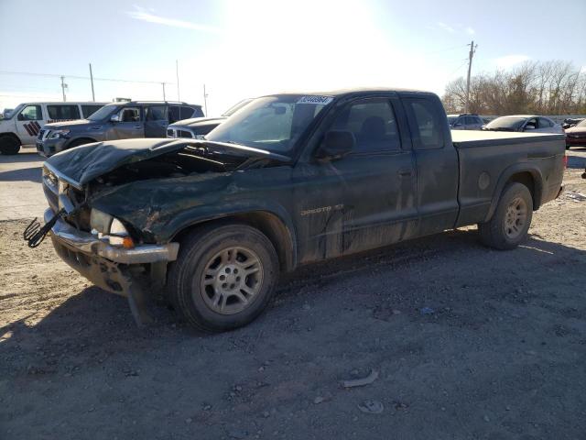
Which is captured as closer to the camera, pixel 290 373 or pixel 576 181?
pixel 290 373

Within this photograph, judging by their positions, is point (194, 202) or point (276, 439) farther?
point (194, 202)

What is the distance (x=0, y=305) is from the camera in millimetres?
3943

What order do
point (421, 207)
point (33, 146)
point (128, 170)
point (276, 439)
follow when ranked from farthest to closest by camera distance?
point (33, 146) > point (421, 207) > point (128, 170) > point (276, 439)

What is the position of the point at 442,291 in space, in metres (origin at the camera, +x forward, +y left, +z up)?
(4.42, -1.44, -0.68)

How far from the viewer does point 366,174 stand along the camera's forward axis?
4199mm

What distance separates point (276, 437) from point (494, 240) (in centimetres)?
424

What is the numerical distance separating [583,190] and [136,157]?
10.2 metres

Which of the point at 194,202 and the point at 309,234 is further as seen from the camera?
the point at 309,234

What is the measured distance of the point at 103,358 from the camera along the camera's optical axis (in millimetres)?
3195

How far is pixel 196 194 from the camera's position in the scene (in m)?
3.28

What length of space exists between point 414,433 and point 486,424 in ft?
1.41

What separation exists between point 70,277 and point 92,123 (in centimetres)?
1027

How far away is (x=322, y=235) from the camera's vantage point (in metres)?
3.98

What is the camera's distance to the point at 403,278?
4.72 meters

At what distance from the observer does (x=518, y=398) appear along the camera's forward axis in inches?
110

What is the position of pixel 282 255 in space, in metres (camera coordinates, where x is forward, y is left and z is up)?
(3.88, 0.09, -0.30)

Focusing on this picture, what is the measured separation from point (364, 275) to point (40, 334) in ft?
9.78

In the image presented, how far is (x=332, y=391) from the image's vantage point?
112 inches

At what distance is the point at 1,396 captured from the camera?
9.11 feet

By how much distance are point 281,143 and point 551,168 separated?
4053 mm

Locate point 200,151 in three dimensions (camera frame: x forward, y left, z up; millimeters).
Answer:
(3824, 775, 569)

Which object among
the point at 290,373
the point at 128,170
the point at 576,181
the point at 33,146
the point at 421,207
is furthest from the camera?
the point at 33,146
